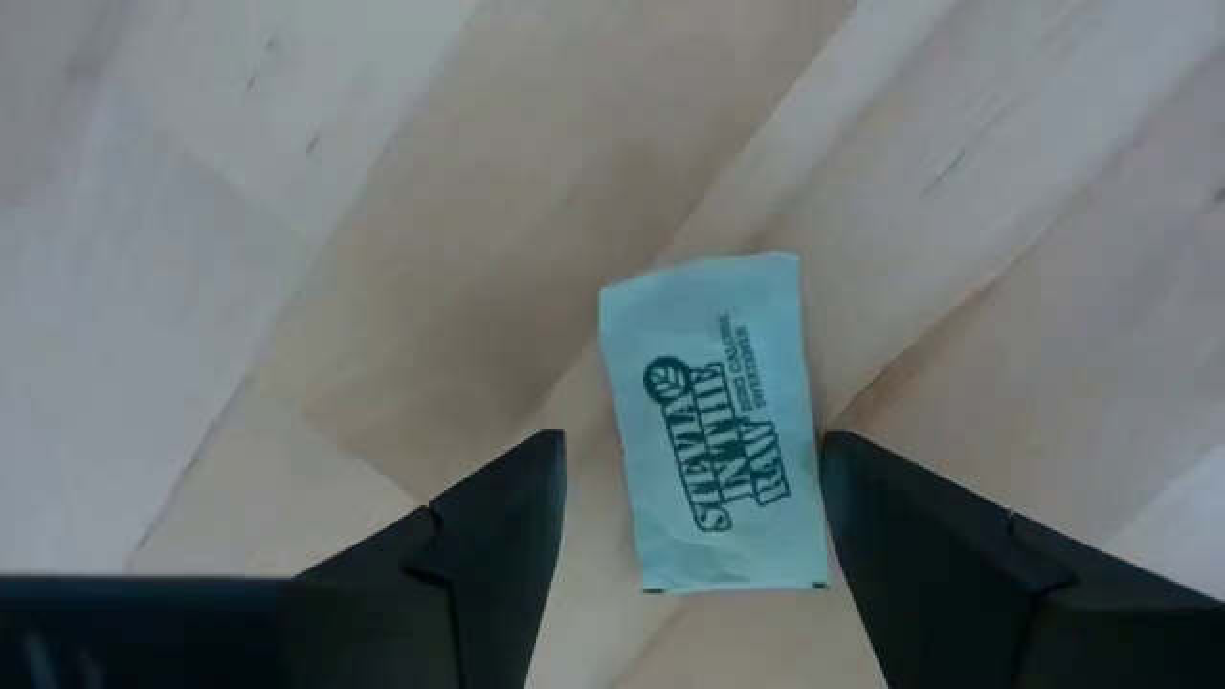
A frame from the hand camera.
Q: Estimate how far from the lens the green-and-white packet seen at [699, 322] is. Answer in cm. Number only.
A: 10.6
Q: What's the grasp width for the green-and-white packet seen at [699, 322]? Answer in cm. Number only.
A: 3.3
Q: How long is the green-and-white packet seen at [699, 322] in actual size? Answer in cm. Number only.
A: 6.1
